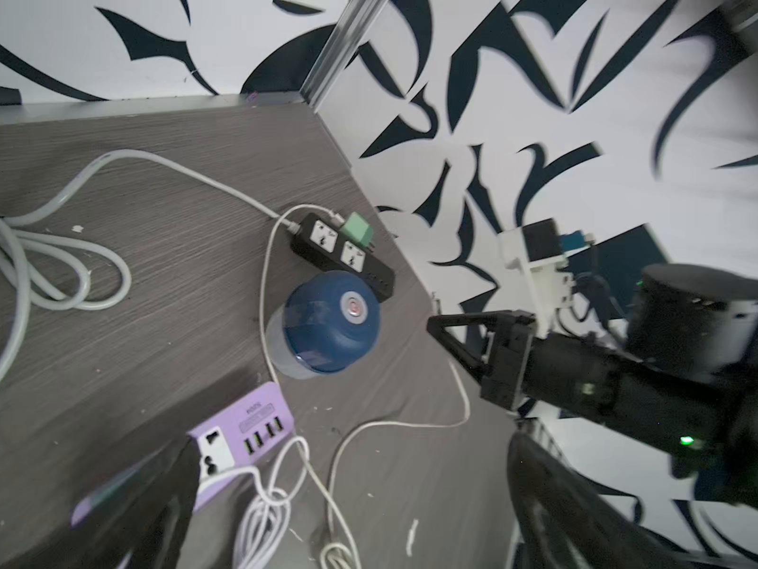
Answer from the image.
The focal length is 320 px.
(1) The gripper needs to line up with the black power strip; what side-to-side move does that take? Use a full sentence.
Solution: To be in line with the black power strip, the fingertips should slide 3.0 centimetres to the left.
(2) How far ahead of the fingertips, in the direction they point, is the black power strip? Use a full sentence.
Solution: The approach-axis offset between the TCP and the black power strip is 33.1 centimetres.
